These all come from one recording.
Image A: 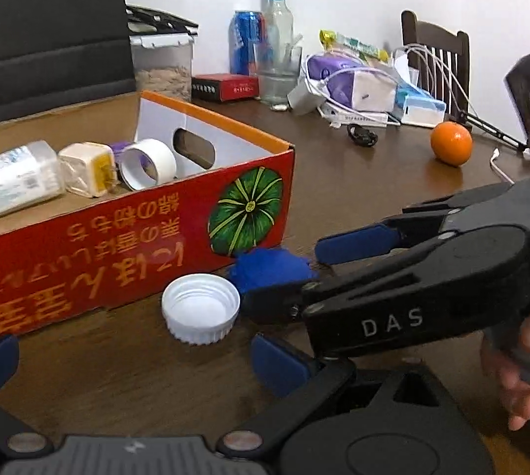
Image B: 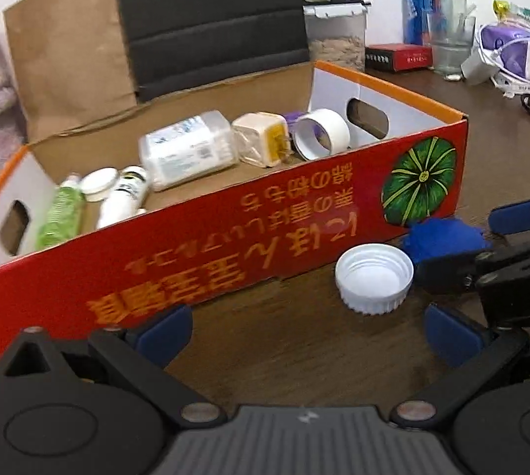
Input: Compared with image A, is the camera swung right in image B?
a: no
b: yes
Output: a: no
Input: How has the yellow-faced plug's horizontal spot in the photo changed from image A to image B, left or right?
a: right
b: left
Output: a: right
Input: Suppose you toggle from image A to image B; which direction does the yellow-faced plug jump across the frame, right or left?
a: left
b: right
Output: b: right
